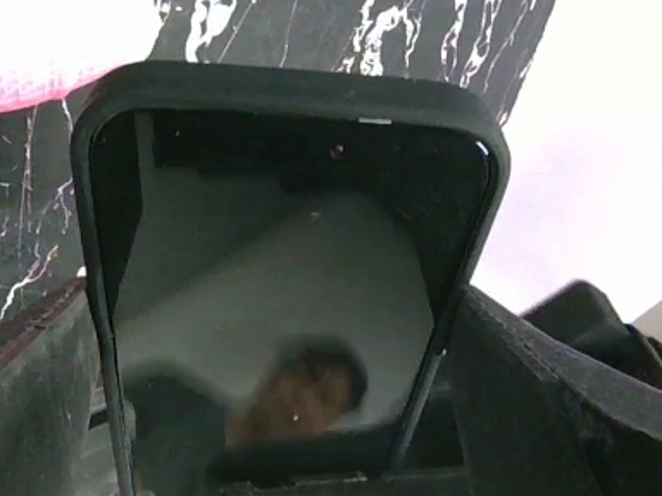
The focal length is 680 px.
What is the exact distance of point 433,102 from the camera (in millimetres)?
115

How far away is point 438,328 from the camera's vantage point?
144 millimetres

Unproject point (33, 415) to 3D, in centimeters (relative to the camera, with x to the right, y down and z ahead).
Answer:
(-4.6, 2.6, 10.2)

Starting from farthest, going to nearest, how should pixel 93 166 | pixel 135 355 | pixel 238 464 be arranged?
1. pixel 238 464
2. pixel 135 355
3. pixel 93 166

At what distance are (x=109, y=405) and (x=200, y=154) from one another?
71mm

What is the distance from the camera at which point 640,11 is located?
56.1 cm

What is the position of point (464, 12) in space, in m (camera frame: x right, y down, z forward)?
(0.091, -0.161, 0.461)

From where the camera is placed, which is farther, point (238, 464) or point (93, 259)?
point (238, 464)

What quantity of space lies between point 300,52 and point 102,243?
24.5cm

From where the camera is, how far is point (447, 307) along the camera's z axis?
14.0 centimetres

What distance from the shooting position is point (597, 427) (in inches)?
3.10

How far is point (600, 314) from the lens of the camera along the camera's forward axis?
0.660ft

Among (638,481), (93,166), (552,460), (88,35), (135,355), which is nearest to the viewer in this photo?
(638,481)

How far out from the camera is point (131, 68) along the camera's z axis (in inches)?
4.46

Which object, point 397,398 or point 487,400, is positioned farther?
point 397,398

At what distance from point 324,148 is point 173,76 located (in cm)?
2.8

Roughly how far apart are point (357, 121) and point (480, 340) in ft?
0.145

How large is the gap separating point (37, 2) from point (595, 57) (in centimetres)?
52.0

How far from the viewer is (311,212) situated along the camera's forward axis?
0.402 ft

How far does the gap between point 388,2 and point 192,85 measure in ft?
0.996

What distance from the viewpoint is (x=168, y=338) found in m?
0.140

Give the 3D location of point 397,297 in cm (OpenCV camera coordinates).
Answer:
(1.3, 1.0, 13.7)

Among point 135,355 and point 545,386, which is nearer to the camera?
point 545,386
